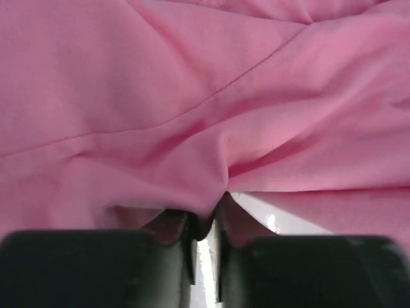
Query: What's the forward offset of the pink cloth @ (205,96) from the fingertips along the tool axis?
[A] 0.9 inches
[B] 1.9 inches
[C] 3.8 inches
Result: [A]
